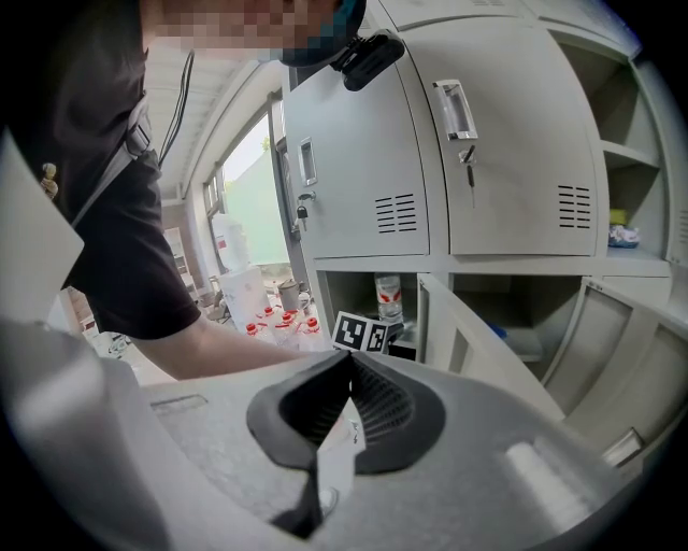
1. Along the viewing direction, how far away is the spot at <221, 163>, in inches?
89.1 in
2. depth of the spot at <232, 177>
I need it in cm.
214.3 cm
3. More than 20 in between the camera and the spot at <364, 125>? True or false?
false
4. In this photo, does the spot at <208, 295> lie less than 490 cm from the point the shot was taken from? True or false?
true
